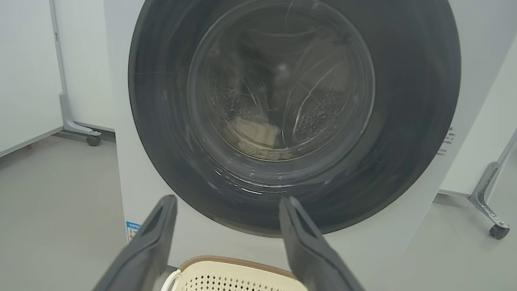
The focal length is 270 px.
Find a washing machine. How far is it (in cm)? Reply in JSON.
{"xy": [304, 81], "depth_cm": 45.1}
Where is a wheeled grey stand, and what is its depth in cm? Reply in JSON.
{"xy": [501, 228], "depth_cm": 92.7}
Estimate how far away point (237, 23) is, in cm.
40.8
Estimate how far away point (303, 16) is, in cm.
38.4
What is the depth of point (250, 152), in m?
0.539
